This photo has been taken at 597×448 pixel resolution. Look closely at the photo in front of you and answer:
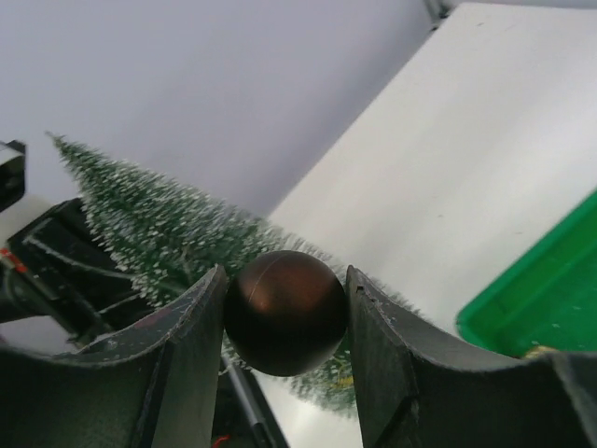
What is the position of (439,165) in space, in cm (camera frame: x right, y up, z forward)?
(20.5, 8.9, 52.7)

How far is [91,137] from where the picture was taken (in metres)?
0.57

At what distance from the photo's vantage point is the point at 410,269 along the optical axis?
47.8 cm

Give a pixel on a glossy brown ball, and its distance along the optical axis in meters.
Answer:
[284, 313], 0.120 meters

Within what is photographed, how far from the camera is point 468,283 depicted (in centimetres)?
42.6

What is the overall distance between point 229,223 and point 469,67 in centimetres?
53.2

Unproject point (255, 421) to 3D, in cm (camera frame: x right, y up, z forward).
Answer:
(-5.9, -26.4, 49.4)

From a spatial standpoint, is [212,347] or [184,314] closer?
[212,347]

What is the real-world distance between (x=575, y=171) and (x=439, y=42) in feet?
1.18

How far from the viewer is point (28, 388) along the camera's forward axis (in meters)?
0.03

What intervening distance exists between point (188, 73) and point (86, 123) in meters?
0.17

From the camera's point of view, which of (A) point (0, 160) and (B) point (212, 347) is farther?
(A) point (0, 160)

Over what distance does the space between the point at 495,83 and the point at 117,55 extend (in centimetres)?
55.7

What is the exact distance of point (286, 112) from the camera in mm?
693

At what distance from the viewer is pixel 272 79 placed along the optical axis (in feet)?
2.13

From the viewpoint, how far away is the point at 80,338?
0.898 feet

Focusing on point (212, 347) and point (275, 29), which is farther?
point (275, 29)

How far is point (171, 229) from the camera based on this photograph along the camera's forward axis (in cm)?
22.2
